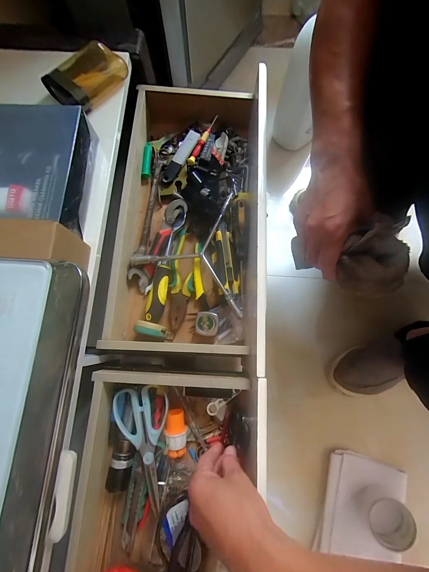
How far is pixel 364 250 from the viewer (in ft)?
1.000

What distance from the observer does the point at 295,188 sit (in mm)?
975

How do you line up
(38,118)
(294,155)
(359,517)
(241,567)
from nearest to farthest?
(241,567) → (38,118) → (359,517) → (294,155)

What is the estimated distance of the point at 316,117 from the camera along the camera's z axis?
0.306 m

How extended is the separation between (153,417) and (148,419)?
0.023 metres

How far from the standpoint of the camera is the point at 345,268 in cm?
31.4

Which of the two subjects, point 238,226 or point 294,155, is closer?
point 238,226

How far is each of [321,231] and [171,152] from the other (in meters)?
0.390

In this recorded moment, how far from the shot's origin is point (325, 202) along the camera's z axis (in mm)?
308

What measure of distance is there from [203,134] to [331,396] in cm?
65.4

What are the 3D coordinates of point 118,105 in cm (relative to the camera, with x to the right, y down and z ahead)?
(-17.7, -33.2, 44.2)

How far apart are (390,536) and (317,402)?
25.2 cm

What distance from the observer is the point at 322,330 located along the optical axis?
599 mm

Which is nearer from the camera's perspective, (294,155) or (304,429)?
(304,429)

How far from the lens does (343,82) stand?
0.287 metres

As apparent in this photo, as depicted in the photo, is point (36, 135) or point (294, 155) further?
point (294, 155)

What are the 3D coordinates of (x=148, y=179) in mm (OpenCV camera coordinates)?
(-141, -229, 517)

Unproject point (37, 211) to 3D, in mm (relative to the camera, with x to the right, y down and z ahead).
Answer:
(-225, -94, 305)

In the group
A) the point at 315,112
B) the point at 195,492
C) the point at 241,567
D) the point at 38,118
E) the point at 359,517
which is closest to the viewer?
the point at 241,567

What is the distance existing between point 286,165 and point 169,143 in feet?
1.210

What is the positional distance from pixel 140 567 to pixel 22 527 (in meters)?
0.323

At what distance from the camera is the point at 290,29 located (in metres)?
0.814

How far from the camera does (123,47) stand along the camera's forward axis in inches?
16.94
